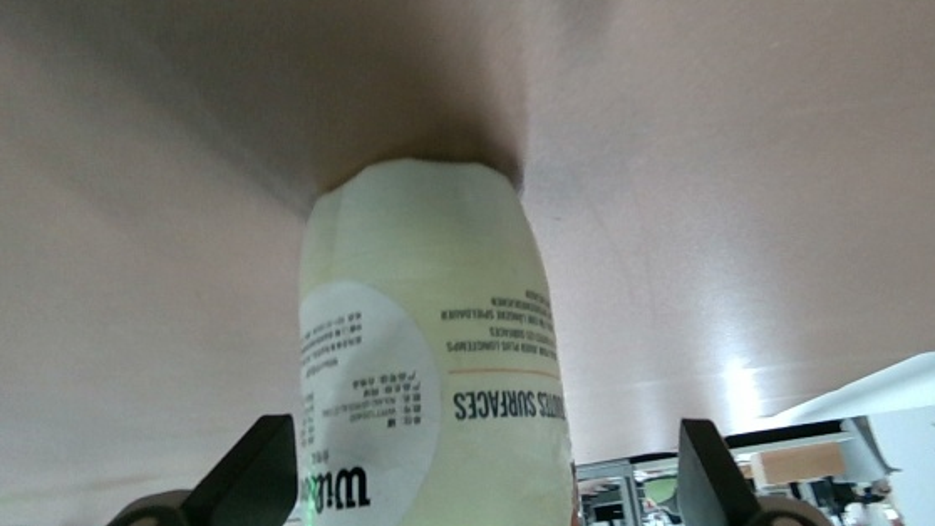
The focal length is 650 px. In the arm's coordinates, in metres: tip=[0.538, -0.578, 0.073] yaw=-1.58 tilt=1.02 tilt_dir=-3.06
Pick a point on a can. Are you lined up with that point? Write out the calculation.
Can: pixel (434, 389)
Where the gripper would land if lowered straight down: (453, 174)
Gap right in the picture: about -0.009 m
Gap up in the picture: about 0.020 m (measured in the arm's xy plane; from this camera angle, the point appears below the landing spot)
Picture right, in the arm's axes = (cos(yaw), sin(yaw)) = (cos(-1.58), sin(-1.58)) = (-0.009, -1.000)
Picture up, in the arm's axes = (-sin(yaw), cos(yaw)) = (1.000, -0.009)
Move = gap right * picture right + gap up * picture up = -0.009 * (-0.009, -1.000) + 0.020 * (1.000, -0.009) = (0.020, 0.009) m
Target = tip + move = (0.538, -0.578) + (0.020, 0.009) = (0.558, -0.569) m
Distance to move = sqrt(0.020^2 + 0.009^2) = 0.022 m
Lined up (within 0.02 m)? 0.022 >= 0.02, so no
